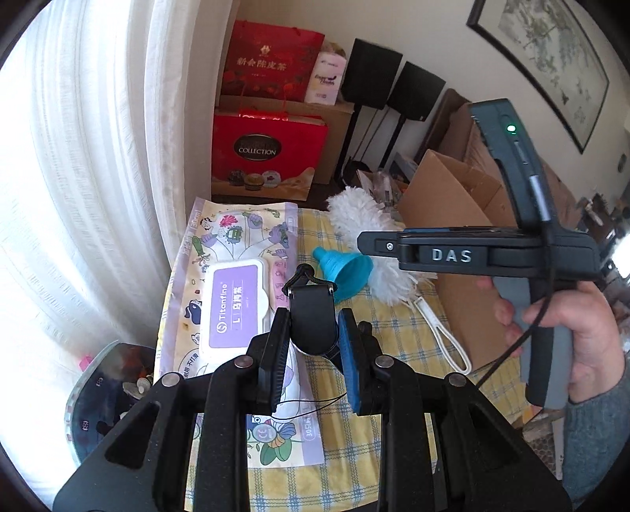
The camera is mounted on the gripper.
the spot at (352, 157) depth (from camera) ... 1077 mm
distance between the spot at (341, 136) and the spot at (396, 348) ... 608 mm
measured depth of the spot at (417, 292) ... 302 mm
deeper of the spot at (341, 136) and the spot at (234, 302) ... the spot at (341, 136)
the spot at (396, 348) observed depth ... 264 mm
